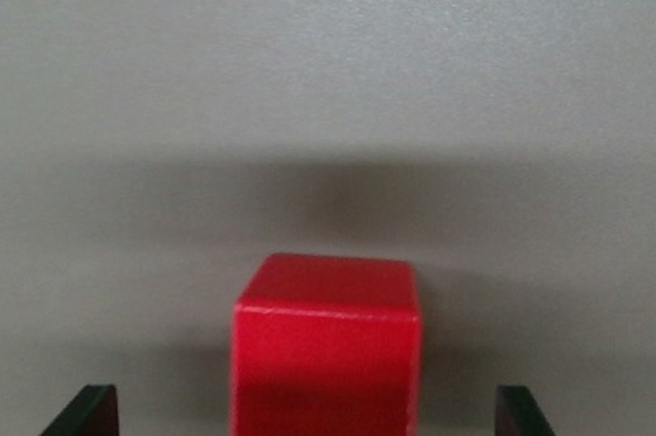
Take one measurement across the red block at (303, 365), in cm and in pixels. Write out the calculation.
Real span ≈ 4.9 cm
Edges: (231, 361), (417, 373)
Span in the image = sqrt((417 - 231)^2 + (373 - 361)^2) = 186 px
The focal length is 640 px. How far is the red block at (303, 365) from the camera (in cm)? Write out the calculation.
Distance = focal length * real span / span in the image = 640 * 4.9 / 186 = 16.9 cm
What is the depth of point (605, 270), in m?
0.208
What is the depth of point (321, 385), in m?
0.168
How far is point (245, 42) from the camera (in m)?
0.206
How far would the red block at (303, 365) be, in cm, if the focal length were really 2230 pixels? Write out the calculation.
Distance = focal length * real span / span in the image = 2230 * 4.9 / 186 = 58.7 cm
